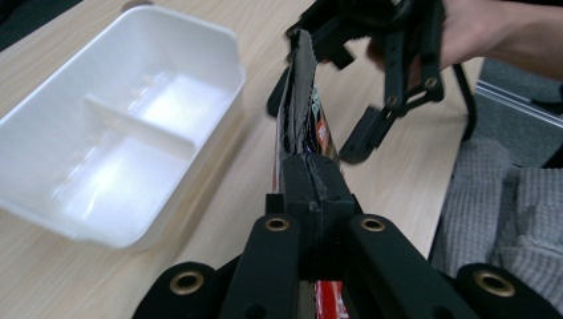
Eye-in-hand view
Of the two, pixel (209, 61) and pixel (210, 140), the one nearest the camera is pixel (210, 140).
As the crow flies, the container at (120, 125) to pixel (210, 140) is 105 mm.
The segment joining pixel (7, 144) and pixel (117, 259) has a length of 136 mm.
